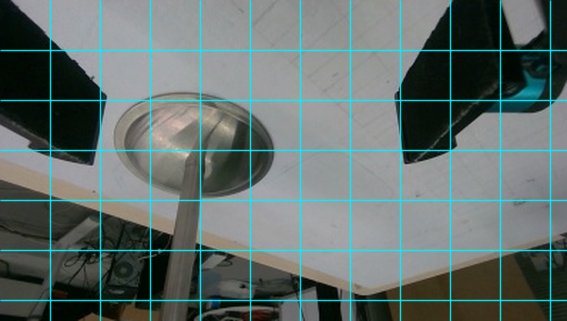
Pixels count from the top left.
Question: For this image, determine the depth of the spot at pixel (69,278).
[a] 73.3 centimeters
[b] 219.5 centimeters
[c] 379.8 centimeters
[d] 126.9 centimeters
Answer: b

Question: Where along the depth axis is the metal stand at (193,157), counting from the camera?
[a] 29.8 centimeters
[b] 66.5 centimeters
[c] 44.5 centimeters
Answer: a

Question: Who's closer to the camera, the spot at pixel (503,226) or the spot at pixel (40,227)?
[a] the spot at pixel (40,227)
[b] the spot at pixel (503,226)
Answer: b

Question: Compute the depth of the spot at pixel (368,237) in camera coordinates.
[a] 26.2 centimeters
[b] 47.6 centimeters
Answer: b

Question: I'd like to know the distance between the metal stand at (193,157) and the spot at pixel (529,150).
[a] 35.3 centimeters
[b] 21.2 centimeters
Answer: a

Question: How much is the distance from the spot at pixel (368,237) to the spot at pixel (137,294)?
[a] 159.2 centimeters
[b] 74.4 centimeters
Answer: a

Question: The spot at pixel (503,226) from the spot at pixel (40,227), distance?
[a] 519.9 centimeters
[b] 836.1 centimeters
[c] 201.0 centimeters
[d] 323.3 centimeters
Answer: c

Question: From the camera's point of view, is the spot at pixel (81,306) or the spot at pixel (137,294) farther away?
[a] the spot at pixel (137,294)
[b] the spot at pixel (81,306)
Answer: b

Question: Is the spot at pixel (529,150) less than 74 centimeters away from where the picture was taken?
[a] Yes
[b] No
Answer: a

